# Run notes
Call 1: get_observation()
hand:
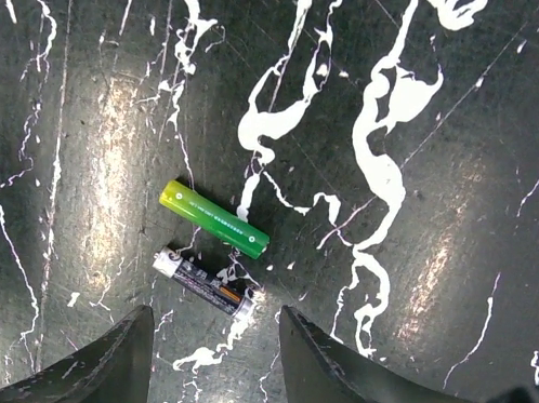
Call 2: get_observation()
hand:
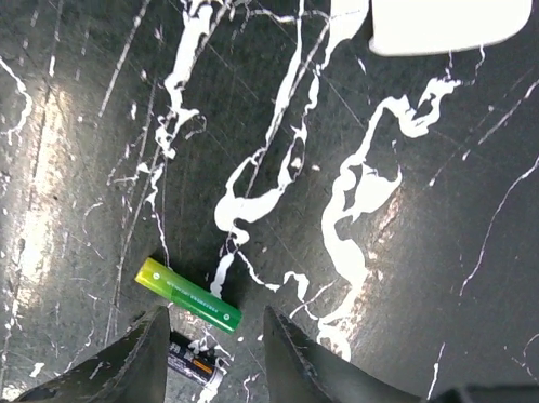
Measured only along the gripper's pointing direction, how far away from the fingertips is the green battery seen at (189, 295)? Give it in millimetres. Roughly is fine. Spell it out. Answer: twelve millimetres
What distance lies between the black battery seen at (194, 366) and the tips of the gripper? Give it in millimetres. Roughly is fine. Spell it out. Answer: thirty-one millimetres
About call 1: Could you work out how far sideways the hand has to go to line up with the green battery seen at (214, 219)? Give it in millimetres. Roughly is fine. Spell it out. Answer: left: one millimetre
